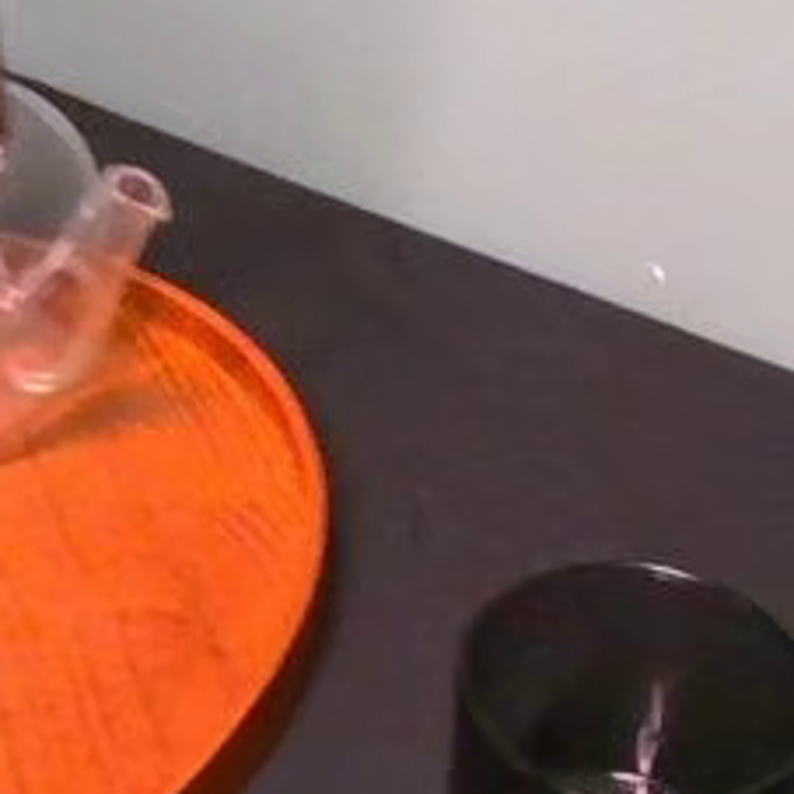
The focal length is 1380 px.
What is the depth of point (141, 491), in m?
0.368
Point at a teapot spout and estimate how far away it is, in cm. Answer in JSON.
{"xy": [68, 299], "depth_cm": 34.5}
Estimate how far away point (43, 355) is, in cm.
35.2
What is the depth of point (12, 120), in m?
0.356
